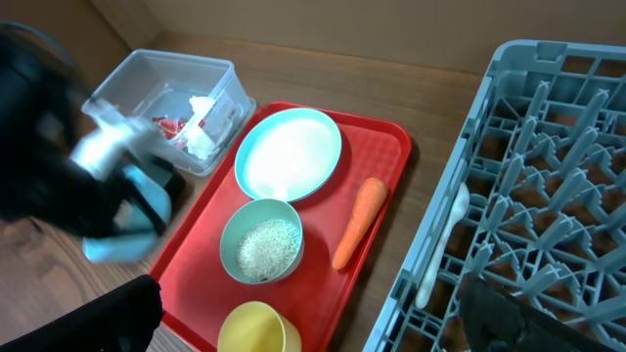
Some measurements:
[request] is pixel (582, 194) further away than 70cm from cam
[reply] no
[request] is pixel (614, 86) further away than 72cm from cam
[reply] no
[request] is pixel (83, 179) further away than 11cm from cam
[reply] yes
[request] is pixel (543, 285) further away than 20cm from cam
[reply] yes
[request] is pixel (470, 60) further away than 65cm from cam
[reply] no
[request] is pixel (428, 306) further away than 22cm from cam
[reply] yes
